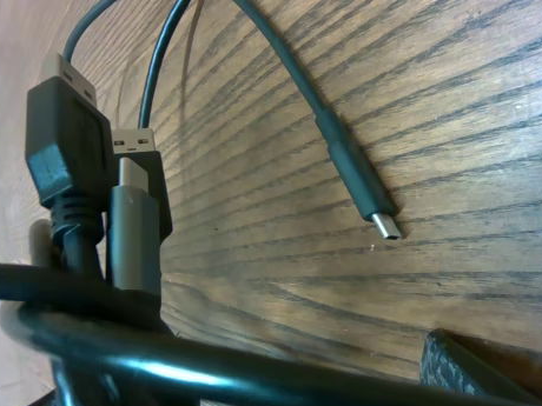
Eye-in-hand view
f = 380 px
You're looking through the wrist camera. How would you move to aim straight at the silver connector at (382, 219), in metres?
Correction is 0.022 m to the right and 0.026 m up.
How much further along its pointing direction must the tool tip go to reach the level of the silver connector at (382, 219), in metres?
0.021 m forward.
